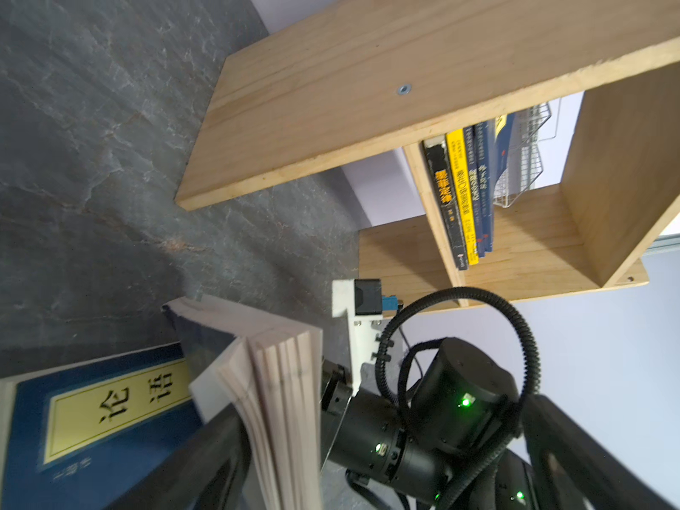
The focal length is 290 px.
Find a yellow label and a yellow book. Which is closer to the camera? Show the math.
Yellow label: pixel (93, 411), depth ≈ 16.4 cm
Yellow book: pixel (456, 144), depth ≈ 20.3 cm
Depths: 16.4 < 20.3
Closer to the camera: yellow label
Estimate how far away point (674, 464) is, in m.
0.604
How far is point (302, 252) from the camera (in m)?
0.425
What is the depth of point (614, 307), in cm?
79.6
